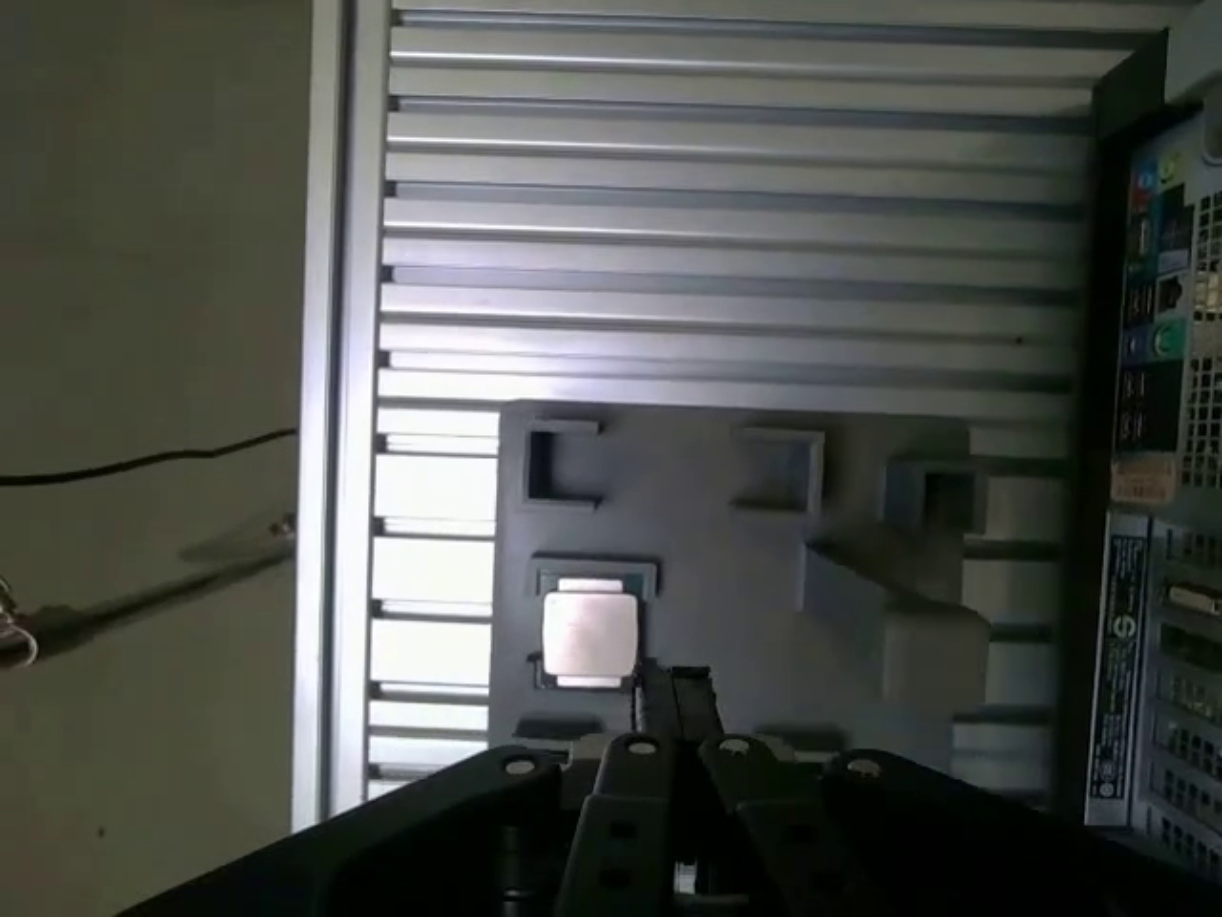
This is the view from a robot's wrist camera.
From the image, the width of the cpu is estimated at 4.2 cm.
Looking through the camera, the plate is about 35.0 cm away.
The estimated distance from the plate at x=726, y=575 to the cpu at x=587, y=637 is 7.0 cm.
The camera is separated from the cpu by 33.6 cm.
